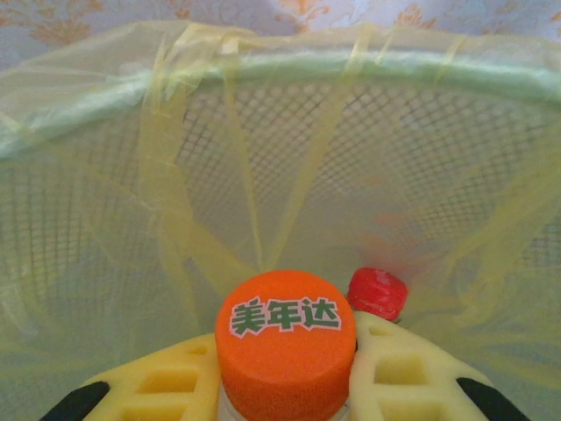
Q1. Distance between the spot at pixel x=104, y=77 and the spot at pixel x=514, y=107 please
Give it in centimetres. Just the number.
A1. 9.6

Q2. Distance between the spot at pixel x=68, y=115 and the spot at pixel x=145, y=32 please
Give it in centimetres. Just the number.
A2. 2.6

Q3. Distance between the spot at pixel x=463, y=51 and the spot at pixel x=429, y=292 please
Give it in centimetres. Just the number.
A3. 12.4

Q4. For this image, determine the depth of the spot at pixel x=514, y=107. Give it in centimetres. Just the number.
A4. 8.0

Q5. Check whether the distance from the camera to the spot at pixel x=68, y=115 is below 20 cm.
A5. yes

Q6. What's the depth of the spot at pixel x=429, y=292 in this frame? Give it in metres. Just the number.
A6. 0.171

